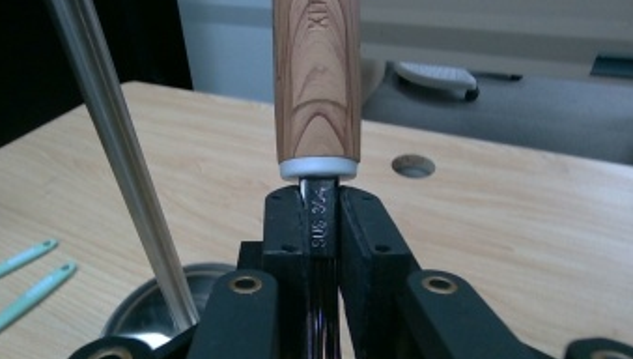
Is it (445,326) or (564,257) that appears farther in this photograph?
(564,257)

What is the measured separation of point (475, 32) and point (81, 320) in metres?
1.344

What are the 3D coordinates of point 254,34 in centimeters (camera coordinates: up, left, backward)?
(58.0, 24.9, -163.3)

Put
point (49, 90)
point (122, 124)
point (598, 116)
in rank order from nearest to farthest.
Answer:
point (122, 124) → point (49, 90) → point (598, 116)

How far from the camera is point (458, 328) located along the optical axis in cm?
6.2

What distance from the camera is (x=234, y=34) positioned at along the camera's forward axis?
167.4 centimetres

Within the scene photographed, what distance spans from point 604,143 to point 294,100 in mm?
1770

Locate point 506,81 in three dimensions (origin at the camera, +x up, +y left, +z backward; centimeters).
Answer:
(45.8, -89.0, -199.1)

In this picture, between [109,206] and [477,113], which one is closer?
[109,206]

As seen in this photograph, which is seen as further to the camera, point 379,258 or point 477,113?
point 477,113

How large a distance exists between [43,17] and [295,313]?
175.3cm

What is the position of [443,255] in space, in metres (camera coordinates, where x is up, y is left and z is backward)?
(-0.067, -0.111, -0.364)

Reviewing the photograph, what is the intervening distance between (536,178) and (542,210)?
53mm

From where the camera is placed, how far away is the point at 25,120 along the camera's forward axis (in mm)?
1422

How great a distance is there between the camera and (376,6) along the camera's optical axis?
1.405 meters

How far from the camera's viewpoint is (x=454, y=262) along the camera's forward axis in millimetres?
356

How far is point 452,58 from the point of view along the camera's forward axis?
4.558ft

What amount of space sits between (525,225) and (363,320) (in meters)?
0.362

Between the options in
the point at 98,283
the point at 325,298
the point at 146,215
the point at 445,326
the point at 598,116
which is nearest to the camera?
the point at 445,326

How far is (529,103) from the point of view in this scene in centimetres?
180.0

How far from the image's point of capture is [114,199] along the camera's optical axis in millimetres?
445

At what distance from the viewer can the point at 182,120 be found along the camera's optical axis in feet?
1.951

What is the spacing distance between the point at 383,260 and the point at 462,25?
141.1 centimetres
